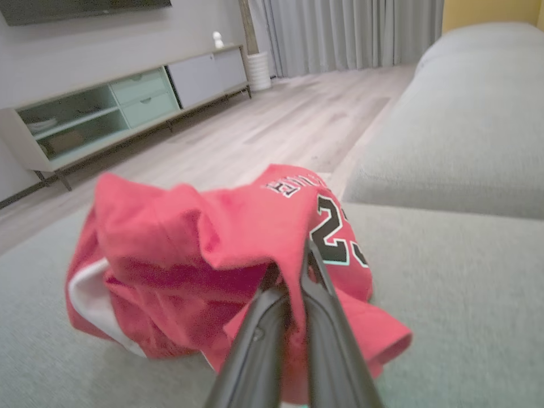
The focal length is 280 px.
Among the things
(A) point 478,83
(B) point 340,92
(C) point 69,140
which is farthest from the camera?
(B) point 340,92

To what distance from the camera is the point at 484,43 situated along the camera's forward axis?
1.217m

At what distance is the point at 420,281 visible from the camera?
0.194 meters

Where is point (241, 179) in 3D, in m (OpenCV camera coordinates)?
(-0.143, -0.115, 1.357)

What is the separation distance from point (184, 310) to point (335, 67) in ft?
12.435

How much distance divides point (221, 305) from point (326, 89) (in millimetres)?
2833

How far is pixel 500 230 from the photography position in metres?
0.233

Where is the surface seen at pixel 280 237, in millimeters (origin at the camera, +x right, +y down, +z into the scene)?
(3, 11, 88)

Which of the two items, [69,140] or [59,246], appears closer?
[59,246]

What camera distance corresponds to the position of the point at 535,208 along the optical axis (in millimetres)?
324

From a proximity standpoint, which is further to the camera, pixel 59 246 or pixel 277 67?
pixel 277 67

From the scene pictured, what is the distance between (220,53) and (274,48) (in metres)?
1.354

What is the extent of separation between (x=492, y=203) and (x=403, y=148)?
0.163 m

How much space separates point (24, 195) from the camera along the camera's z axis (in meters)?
1.820

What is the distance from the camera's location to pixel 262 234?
0.094 metres

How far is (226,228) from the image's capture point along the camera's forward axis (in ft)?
0.354

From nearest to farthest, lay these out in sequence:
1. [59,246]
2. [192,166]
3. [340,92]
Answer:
[59,246] → [192,166] → [340,92]

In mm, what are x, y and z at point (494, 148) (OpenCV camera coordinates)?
(326, -82, 387)

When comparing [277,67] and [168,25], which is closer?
[168,25]

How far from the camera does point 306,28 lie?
3.364 meters

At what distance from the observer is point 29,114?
170.4 cm

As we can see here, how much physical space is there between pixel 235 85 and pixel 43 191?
1.781 m

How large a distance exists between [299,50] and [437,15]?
152.3 cm
